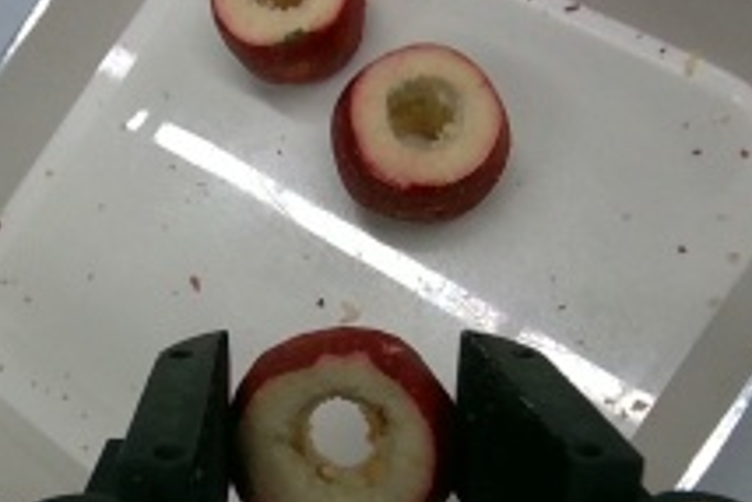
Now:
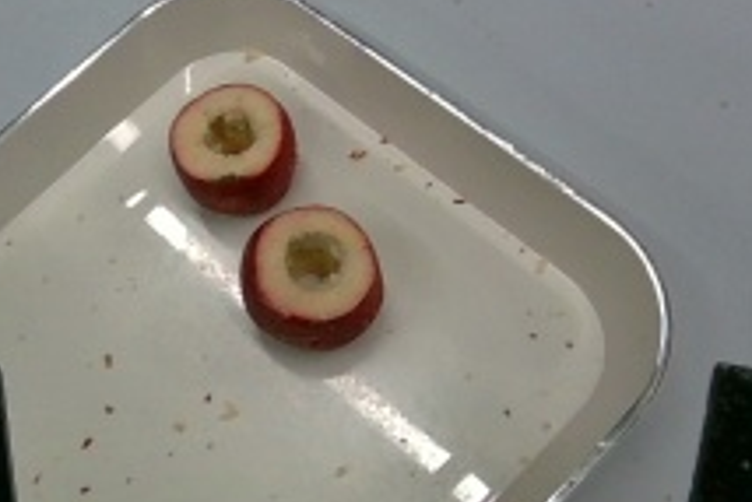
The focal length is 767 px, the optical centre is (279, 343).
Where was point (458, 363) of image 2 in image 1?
[610, 203]
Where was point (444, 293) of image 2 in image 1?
[576, 123]
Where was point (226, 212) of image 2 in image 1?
[295, 81]
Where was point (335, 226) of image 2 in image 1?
[441, 65]
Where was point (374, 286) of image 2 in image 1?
[502, 127]
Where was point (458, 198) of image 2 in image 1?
[570, 4]
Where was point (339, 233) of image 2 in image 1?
[446, 73]
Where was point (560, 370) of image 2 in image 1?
[738, 186]
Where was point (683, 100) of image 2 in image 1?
out of view
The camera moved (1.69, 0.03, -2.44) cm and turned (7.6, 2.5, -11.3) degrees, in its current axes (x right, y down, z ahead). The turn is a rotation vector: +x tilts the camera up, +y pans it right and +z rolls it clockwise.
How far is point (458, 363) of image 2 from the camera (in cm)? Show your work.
Match in image 1: (610, 203)
Lens distortion: small
With the camera's turn undone = (610, 203) rotated by (-7.6, -2.5, 11.3) degrees = (579, 369)
Disparity in x = 579 - 458 = 121 px
Pixels from centre = 579 - 279 = 300 px
Depth = (focal length * move right - pixels from centre * move ahead) / disparity = (767 * 1.69 - 300 * (-2.44)) / 121 = (1296.23 - (-732)) / 121 = 2028.23 / 121 = 16.8 cm
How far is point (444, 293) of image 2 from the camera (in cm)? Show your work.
Match in image 1: (576, 123)
Lens distortion: small
With the camera's turn undone = (576, 123) rotated by (-7.6, -2.5, 11.3) degrees = (558, 288)
Disparity in x = 558 - 444 = 114 px
Pixels from centre = 558 - 279 = 279 px
Depth = (focal length * move right - pixels from centre * move ahead) / disparity = (767 * 1.69 - 279 * (-2.44)) / 114 = (1296.23 - (-680.76)) / 114 = 1976.99 / 114 = 17.3 cm
